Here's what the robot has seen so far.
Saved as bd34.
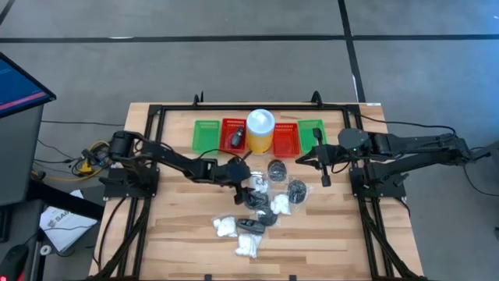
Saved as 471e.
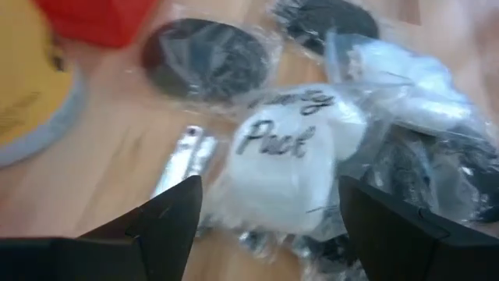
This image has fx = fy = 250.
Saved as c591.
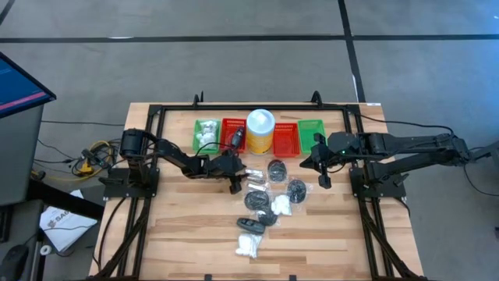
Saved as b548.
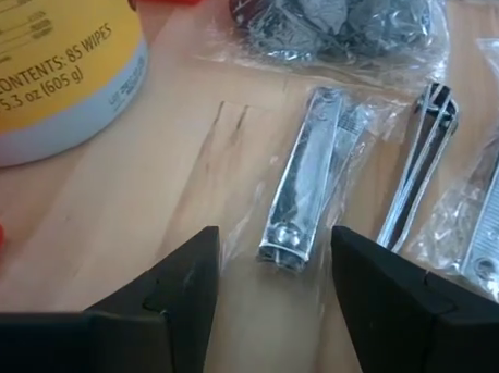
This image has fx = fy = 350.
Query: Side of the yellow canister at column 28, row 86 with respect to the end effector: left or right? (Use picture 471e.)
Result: Left
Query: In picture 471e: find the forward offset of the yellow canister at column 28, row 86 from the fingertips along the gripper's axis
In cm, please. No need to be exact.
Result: 4 cm
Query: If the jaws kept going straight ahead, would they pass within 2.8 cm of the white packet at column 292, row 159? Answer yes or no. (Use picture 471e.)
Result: Yes
